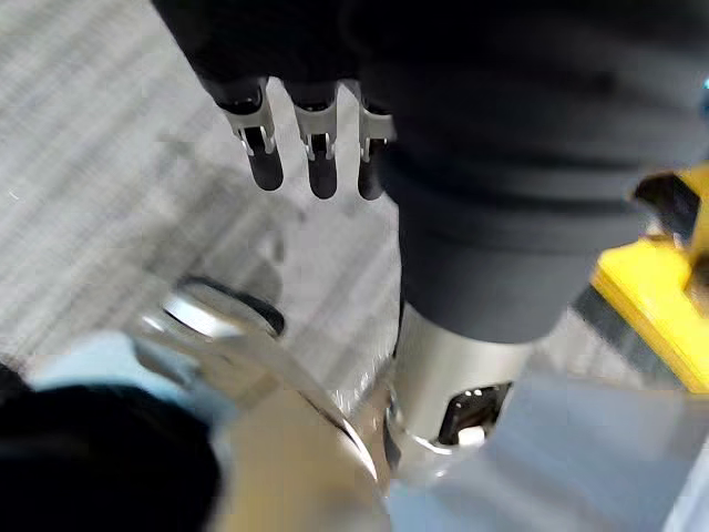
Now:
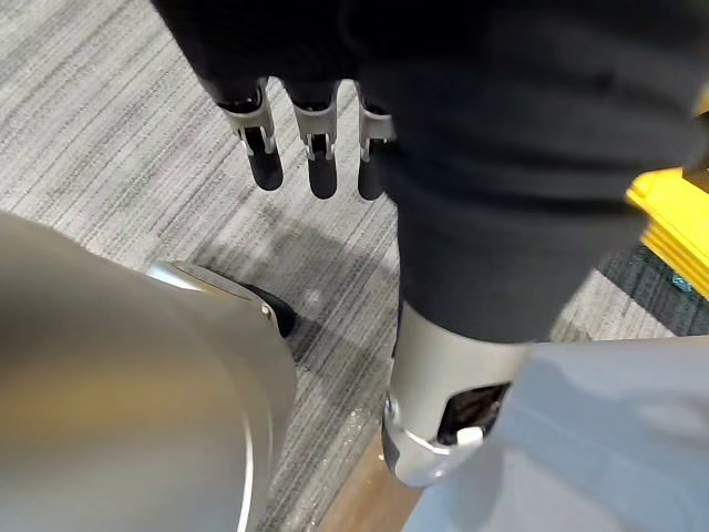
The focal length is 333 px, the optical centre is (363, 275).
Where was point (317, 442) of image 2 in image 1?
hidden
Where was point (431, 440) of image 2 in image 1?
on the gripper
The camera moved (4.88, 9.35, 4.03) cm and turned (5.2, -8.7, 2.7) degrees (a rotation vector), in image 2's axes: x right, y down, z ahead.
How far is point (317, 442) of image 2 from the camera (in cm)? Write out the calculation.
In image 1: hidden, so can't triangulate
Depth by eye ~ 50.1 cm
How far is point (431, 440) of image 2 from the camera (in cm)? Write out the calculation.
In image 1: it moves with the camera, so can't triangulate
Depth by eye ~ 9.4 cm
